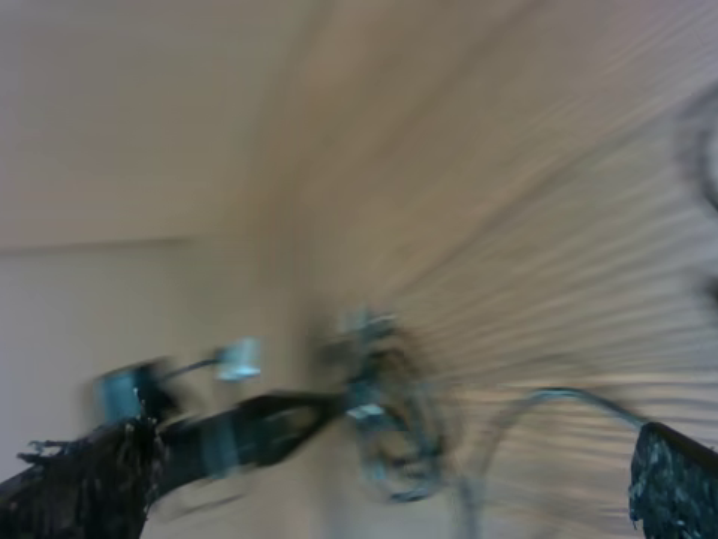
Question: Depth ordering question: point (234,240) in front of point (416,457) relative to the camera?
Answer: Nope.

Question: Checking: how far is point (341,497) from my camera right now? A rough figure will do.
Answer: Around 0.58 m.

Question: How far off is point (473,349) from whoever took this picture? A rough figure will do.
Answer: Around 0.34 m.

Question: the depth at point (264,111)? A rough figure will do.
Answer: Around 0.63 m.

Question: Say whether point (112,357) is located less than 3 m from the camera that shot this.
Answer: Yep.

Question: Is point (264,367) in excess of 1 m from the lens?
Answer: Nope.

